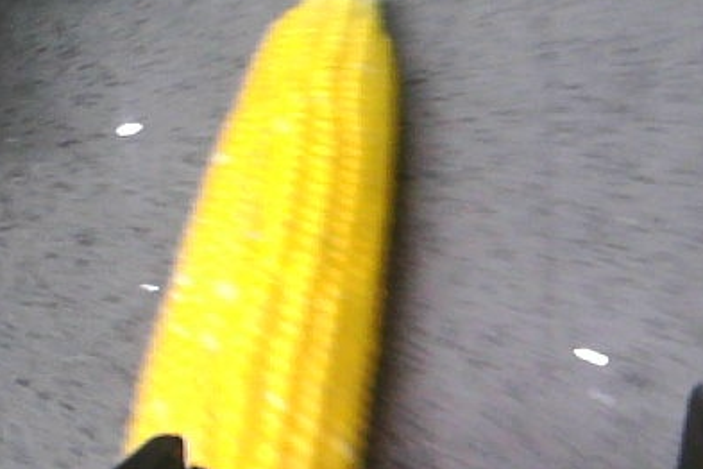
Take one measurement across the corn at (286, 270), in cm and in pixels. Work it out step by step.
Physical span ≈ 5.2 cm
Endpoints: (178, 256), (382, 284)
Span in pixels = √((382 − 178)² + (284 − 256)²) = 206 px
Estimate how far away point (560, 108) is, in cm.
27.9
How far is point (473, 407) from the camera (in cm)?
23.3
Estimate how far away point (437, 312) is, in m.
0.248
